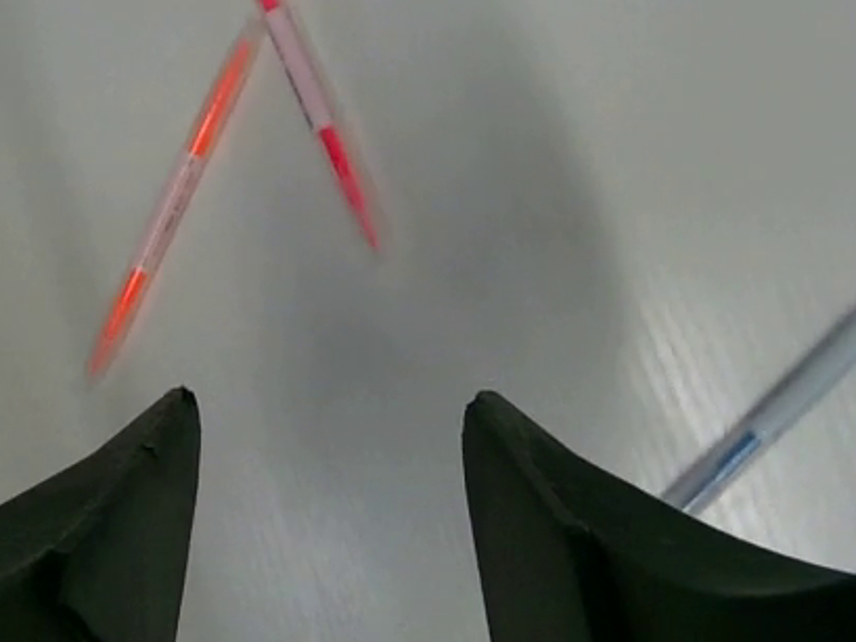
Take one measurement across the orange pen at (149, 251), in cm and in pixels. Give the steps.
Actual size ≈ 15.0 cm
Opposite edges: (91, 377), (258, 19)
Apparent size = √((258 − 91)² + (377 − 19)²) = 395 px
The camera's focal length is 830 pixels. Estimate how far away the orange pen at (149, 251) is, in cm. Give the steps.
Distance = focal length × actual size / apparent size = 830 × 15.0 / 395 = 31.5 cm
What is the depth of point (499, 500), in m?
0.112
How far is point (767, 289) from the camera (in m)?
0.256
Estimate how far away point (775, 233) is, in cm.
25.6
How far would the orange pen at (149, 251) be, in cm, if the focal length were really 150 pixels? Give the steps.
Distance = focal length × actual size / apparent size = 150 × 15.0 / 395 = 5.7 cm
